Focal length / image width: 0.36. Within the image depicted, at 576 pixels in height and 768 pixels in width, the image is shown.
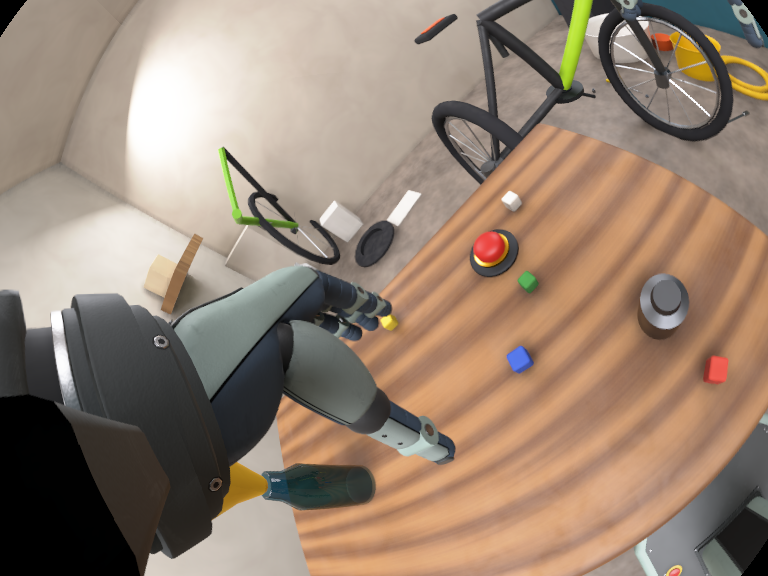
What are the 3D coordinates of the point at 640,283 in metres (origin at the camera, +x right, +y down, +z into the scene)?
(0.245, -0.004, 0.184)

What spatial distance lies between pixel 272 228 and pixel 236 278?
0.903 meters

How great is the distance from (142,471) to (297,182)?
2473 millimetres

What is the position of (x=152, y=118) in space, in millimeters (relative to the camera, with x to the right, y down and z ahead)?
(-1858, -1360, 1360)

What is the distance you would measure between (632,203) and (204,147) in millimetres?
2516

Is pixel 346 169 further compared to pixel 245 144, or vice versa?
pixel 346 169

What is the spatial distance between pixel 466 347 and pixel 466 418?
0.267 feet

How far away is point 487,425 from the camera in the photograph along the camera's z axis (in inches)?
9.62

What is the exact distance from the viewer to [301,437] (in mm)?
442

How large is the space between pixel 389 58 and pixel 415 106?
0.506 metres

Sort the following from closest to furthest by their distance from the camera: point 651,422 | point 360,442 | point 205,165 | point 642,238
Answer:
point 651,422 < point 642,238 < point 360,442 < point 205,165

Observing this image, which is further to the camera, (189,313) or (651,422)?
(651,422)

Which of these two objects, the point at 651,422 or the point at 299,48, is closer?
the point at 651,422

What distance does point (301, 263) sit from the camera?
2.511 meters

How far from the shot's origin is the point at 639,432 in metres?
0.137

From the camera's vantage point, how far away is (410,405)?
12.65 inches

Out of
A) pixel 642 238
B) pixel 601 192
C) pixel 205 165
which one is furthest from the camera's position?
pixel 205 165

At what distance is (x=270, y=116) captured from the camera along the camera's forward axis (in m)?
1.773

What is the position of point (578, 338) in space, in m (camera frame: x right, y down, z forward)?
(0.185, 0.048, 0.216)

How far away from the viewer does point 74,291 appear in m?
0.864

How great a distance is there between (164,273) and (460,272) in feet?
5.973

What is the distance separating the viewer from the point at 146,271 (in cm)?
145.4

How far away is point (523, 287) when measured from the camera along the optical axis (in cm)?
26.7
